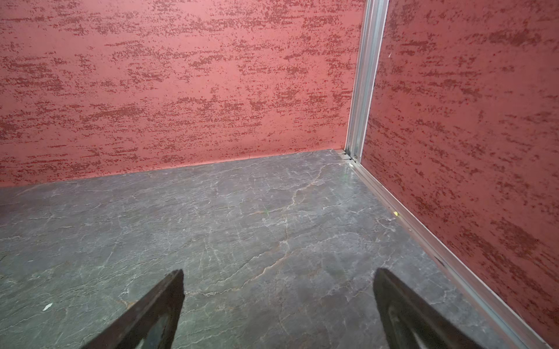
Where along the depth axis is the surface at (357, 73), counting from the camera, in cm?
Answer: Roughly 45.2 cm from the viewpoint.
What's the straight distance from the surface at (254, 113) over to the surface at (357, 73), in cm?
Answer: roughly 25.3 cm
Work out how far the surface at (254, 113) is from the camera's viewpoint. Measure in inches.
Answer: Somewhere near 18.0 in.
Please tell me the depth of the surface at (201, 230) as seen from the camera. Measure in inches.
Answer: It's 11.9 in away.
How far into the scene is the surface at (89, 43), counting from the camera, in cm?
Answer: I'd estimate 35.3 cm.
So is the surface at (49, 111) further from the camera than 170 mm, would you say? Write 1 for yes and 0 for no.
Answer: 1
